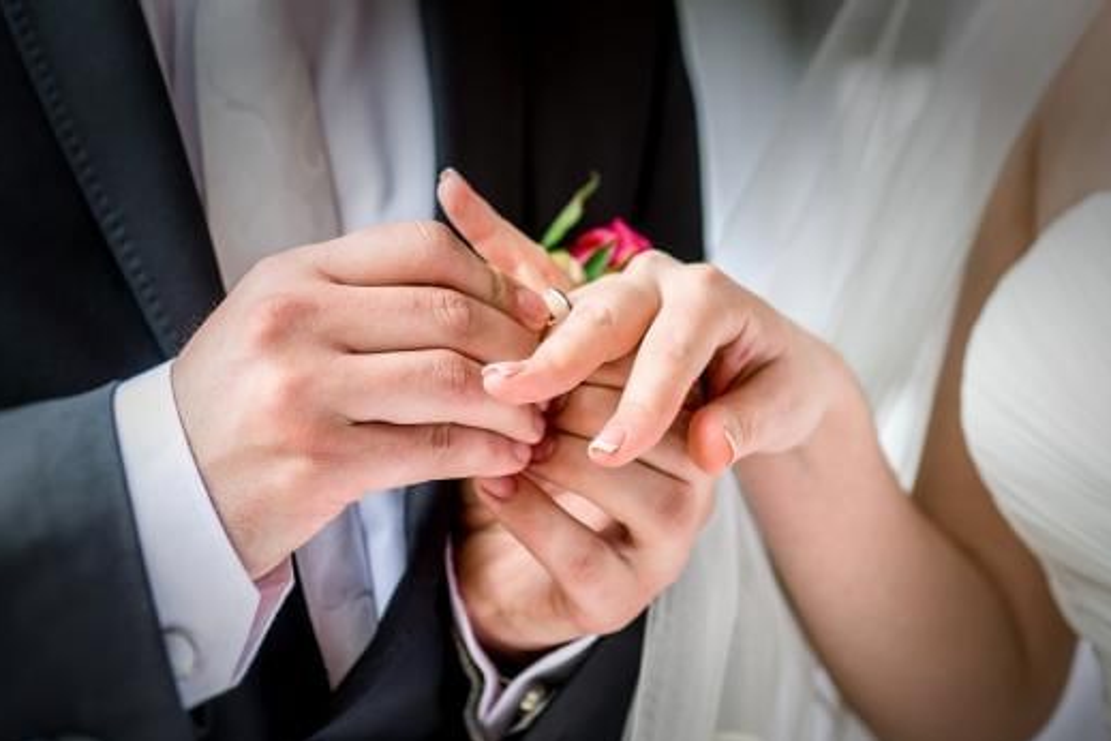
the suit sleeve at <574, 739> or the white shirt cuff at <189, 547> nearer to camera white shirt cuff
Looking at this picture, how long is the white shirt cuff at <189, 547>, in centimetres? 12.0
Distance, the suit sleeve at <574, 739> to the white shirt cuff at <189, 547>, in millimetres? 232
